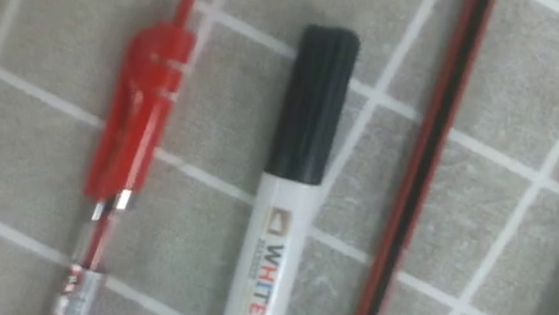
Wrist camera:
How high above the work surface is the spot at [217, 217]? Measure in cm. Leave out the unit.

0.0

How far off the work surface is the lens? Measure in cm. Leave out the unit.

21.7

